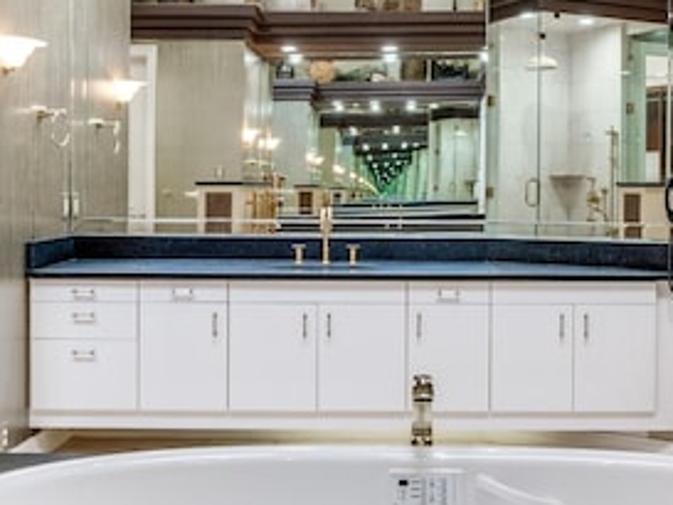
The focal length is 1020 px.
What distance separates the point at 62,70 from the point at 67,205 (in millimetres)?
574

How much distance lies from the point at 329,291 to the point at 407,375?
0.44 m

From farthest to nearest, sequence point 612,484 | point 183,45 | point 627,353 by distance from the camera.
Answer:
point 183,45 → point 627,353 → point 612,484

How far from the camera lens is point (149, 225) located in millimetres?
4632

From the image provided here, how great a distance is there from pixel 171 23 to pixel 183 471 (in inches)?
115

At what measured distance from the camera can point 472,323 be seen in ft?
12.8

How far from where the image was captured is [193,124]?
4.58 meters

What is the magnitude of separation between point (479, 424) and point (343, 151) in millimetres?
1330

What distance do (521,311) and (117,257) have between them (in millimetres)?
1787

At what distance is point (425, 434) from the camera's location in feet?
6.79

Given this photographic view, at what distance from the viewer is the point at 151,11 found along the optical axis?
457 cm

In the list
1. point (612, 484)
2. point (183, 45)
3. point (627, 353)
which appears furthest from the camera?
point (183, 45)

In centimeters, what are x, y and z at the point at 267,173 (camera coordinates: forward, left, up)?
(454, 30, 35)

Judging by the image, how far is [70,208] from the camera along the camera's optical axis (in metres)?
4.47

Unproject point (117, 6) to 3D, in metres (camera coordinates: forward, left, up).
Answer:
(4.54, 0.96, 1.09)

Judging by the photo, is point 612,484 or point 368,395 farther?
point 368,395

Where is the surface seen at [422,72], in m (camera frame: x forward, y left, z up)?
(4.43, -0.38, 0.79)

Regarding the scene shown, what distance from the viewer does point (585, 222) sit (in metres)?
4.19

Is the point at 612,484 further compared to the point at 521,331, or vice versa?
the point at 521,331

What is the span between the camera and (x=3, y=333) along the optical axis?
3.80 metres

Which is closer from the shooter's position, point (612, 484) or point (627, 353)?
point (612, 484)

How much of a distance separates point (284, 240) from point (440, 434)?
3.60 feet

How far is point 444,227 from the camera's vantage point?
444 cm
